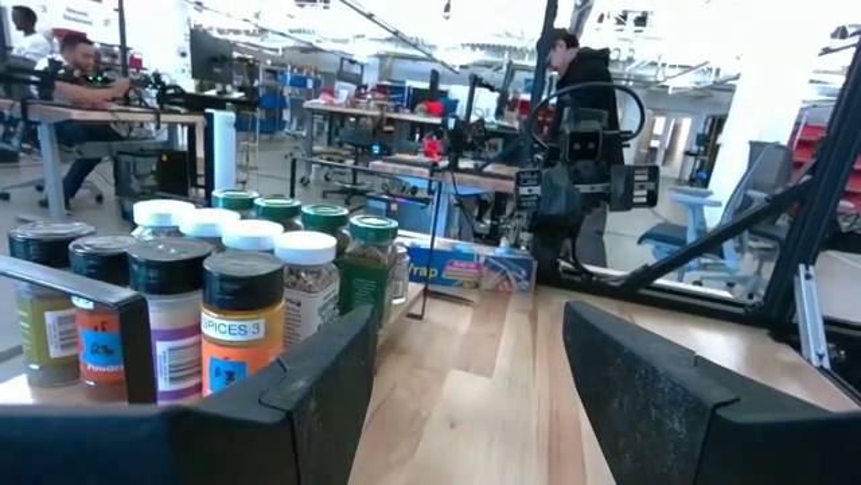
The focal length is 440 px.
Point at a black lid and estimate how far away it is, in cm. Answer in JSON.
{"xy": [244, 274], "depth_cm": 23.7}
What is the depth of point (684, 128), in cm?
429.8
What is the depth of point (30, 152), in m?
3.432
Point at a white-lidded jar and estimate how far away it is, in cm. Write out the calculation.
Position in the image: (249, 235)
Endpoints: (223, 233), (275, 237)
Apparent span = sqrt((275 - 223)**2 + (237 - 233)**2) = 52 px
True span ~ 3.6 cm
Distance = focal length * true span / apparent span = 440 * 3.6 / 52 = 30.5 cm
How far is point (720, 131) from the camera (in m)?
4.159
